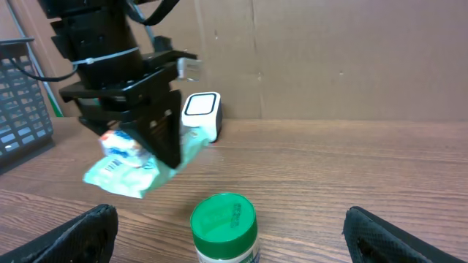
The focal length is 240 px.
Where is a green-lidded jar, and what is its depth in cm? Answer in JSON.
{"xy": [223, 220], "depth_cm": 23.0}
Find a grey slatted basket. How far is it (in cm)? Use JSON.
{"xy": [26, 131], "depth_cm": 58.1}
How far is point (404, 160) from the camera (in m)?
0.409
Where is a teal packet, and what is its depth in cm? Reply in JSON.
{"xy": [124, 180], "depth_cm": 21.3}
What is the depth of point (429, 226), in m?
0.288
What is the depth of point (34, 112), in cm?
59.5
